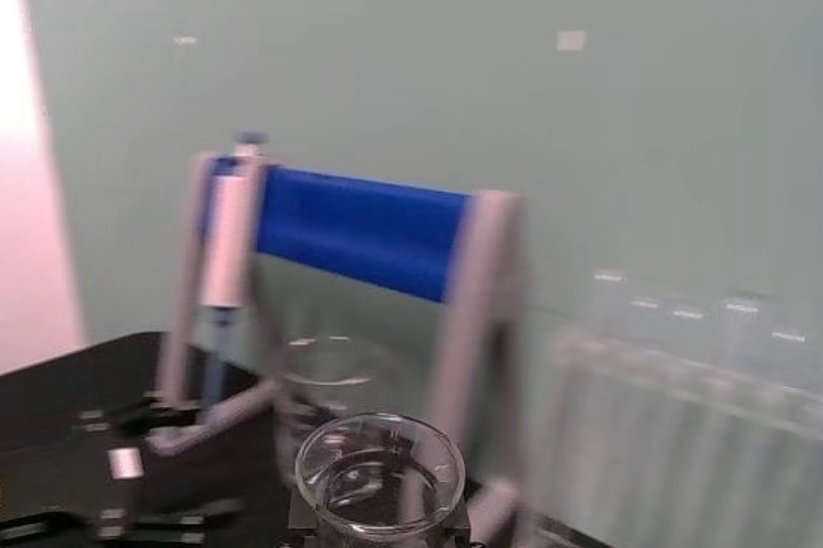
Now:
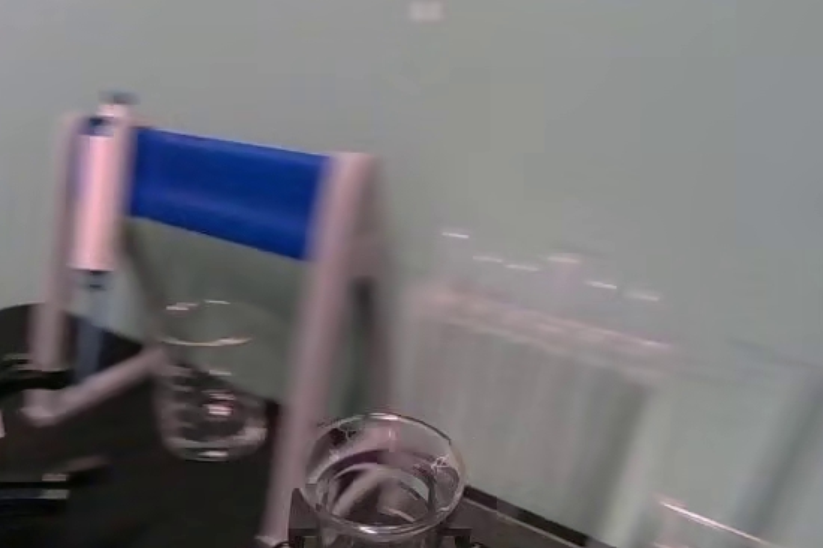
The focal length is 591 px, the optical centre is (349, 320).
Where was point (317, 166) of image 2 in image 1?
[459, 206]
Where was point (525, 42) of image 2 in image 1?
[691, 67]
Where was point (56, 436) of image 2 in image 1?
[179, 466]
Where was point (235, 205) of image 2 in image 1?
[368, 245]
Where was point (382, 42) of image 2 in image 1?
[522, 74]
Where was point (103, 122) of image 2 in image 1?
[237, 162]
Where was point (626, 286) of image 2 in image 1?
[813, 336]
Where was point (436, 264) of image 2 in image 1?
[576, 305]
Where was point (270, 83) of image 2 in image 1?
[398, 118]
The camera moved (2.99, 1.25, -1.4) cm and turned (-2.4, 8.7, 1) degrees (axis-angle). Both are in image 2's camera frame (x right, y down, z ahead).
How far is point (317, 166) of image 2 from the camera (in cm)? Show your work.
Match in image 1: (459, 206)
Lens distortion: small
Without the rotation = (459, 206) rotated by (2.4, -8.7, -1) degrees = (366, 181)
Disparity in x = 366 - 317 = 49 px
Pixels from centre = 366 - 349 = 17 px
Depth = (focal length * move right - pixels from centre * move ahead) / disparity = (591 * 2.99 - 17 * (-1.4)) / 49 = (1767.09 - (-23.8)) / 49 = 1790.89 / 49 = 36.5 cm
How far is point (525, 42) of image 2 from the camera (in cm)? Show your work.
Match in image 1: (691, 67)
Lens distortion: small
Without the rotation = (691, 67) rotated by (2.4, -8.7, -1) degrees = (581, 52)
Disparity in x = 581 - 525 = 56 px
Pixels from centre = 581 - 349 = 232 px
Depth = (focal length * move right - pixels from centre * move ahead) / disparity = (591 * 2.99 - 232 * (-1.4)) / 56 = (1767.09 - (-324.8)) / 56 = 2091.89 / 56 = 37.4 cm
